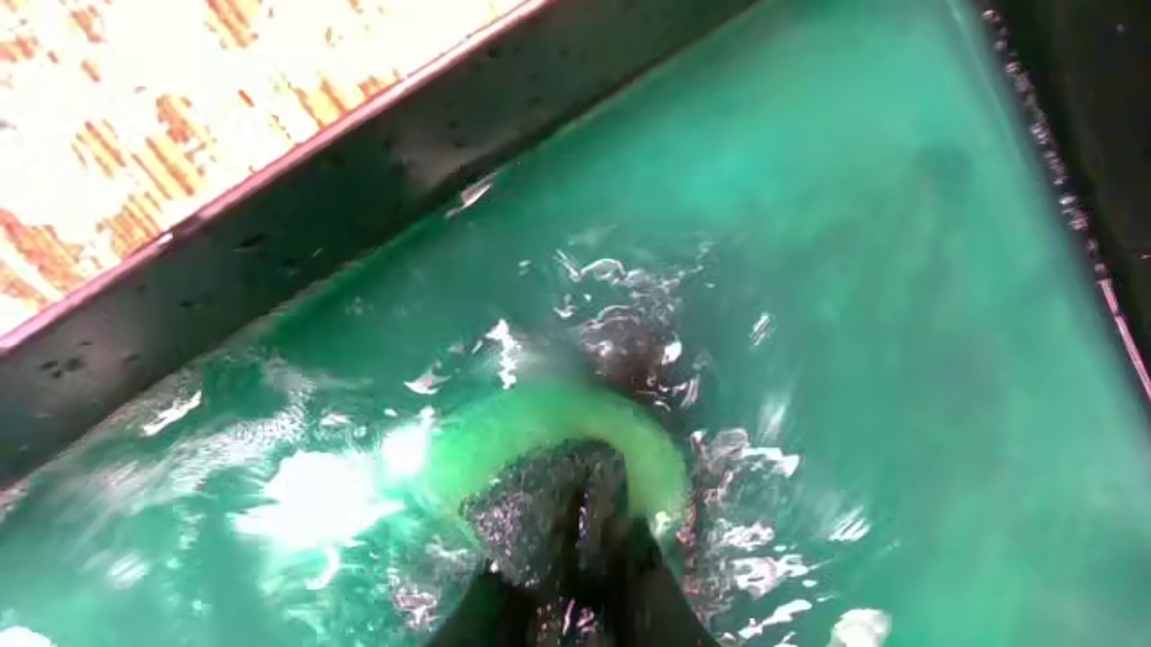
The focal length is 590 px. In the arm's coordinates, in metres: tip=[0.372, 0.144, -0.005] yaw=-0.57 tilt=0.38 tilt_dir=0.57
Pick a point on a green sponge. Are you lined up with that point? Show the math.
Green sponge: at (538, 428)
Where the gripper would land: (566, 521)
Offset right in the image: about -0.006 m
Offset up in the image: about 0.018 m
Image right, in the arm's axes = (cos(yaw), sin(yaw)) = (cos(-0.57), sin(-0.57)) = (0.842, -0.540)
Image up, in the arm's axes = (-sin(yaw), cos(yaw)) = (0.540, 0.842)
Move = offset right * image right + offset up * image up = -0.006 * (0.842, -0.540) + 0.018 * (0.540, 0.842) = (0.005, 0.018) m
Goal = tip + move = (0.372, 0.144) + (0.005, 0.018) = (0.377, 0.162) m
Distance to move = sqrt(0.005^2 + 0.018^2) = 0.019 m
Lined up (within 0.02 m)? 0.019 < 0.02, so yes
